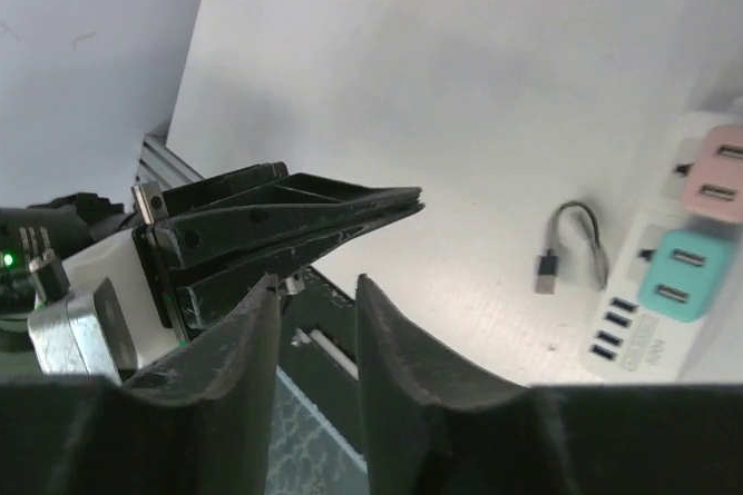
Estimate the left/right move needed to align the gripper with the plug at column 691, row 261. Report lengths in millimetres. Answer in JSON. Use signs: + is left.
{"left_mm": -168}
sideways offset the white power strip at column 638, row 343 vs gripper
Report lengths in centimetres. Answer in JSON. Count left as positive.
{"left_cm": -17.9}
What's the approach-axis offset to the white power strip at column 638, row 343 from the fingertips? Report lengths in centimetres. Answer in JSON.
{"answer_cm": 3.7}
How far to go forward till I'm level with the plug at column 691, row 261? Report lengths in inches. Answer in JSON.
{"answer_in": 1.7}
